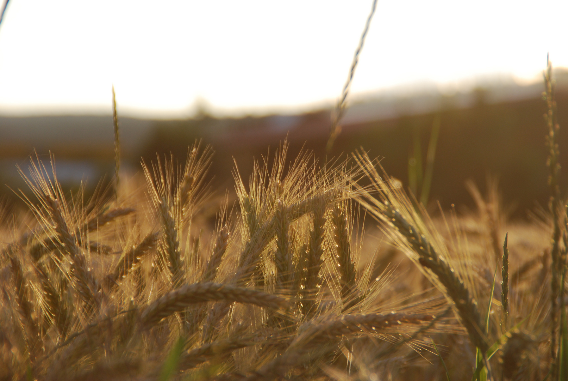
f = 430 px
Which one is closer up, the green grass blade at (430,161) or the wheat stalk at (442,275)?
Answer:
wheat stalk
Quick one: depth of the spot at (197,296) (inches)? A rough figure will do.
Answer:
9
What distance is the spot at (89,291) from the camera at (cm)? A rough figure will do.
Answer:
26
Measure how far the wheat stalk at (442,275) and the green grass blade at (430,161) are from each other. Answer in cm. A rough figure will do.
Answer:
23
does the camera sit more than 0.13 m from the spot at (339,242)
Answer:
Yes.
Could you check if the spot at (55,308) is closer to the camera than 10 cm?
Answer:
No.
